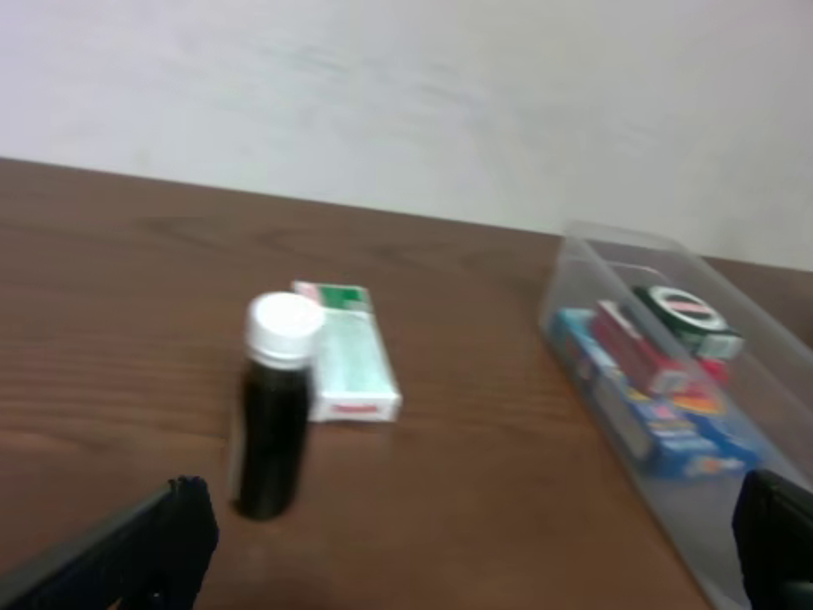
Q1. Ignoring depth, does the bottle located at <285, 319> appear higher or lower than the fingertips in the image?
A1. higher

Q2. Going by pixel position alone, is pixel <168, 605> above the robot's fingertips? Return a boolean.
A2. false

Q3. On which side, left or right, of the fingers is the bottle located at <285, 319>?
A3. left

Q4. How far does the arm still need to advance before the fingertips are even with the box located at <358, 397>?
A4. 7.9 inches

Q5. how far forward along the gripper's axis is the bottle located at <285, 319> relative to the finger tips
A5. 5.2 inches

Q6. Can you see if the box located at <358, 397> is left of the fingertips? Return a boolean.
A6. true

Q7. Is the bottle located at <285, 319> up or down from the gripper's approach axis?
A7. down

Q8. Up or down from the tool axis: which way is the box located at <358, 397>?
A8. down

